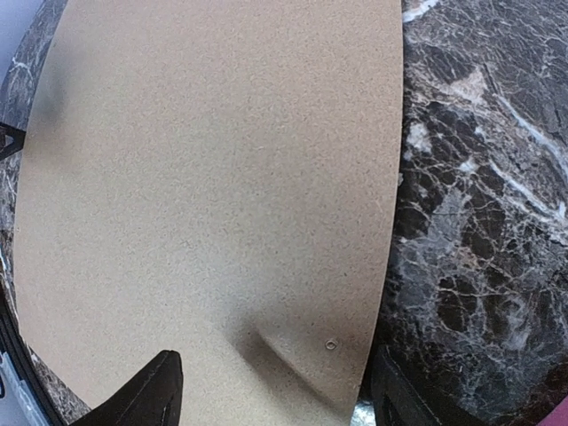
Between point x=480, y=71 and point x=30, y=319, the object deeper in the scene is point x=30, y=319.
The camera sees point x=388, y=223 at a depth of 9.6 cm.
Weighing point x=59, y=44 against point x=473, y=63 for camera distance, the nearer is point x=473, y=63.
The distance between the lens and point x=49, y=207 is 18.4 cm.
From the viewpoint of this photo, point x=157, y=43 is 14.4 cm away.
